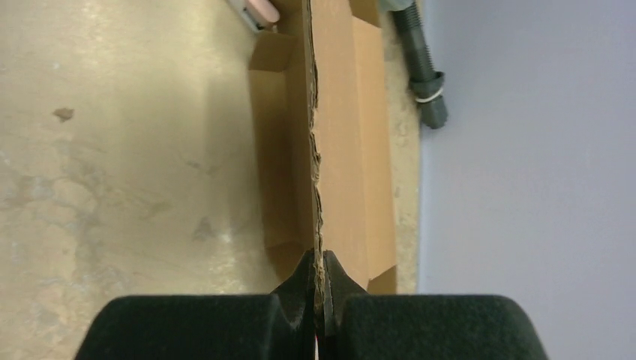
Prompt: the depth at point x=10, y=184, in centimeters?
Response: I'd estimate 30.0 cm.

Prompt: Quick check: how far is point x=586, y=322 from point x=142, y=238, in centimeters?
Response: That's roughly 65.8 cm.

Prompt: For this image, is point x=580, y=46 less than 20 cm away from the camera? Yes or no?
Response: no

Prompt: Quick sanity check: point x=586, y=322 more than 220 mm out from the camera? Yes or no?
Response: yes

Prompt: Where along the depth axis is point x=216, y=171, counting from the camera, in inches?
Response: Somewhere near 16.6 in.

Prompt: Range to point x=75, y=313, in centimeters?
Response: Roughly 33.1 cm.

